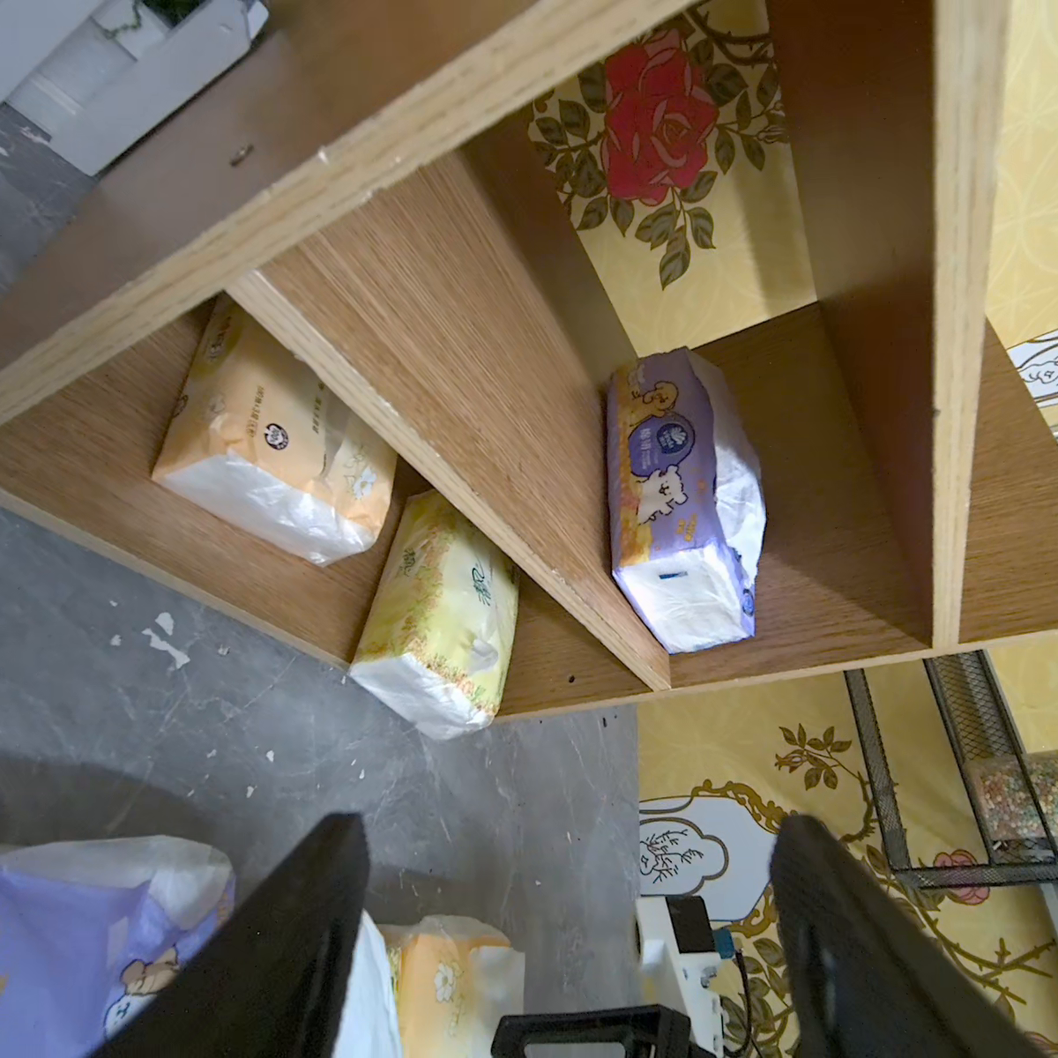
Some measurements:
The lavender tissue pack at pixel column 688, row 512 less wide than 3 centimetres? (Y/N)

N

